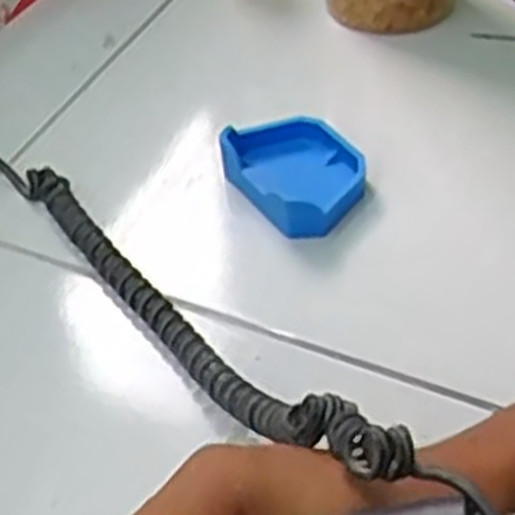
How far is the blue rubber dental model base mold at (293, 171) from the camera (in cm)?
49.5
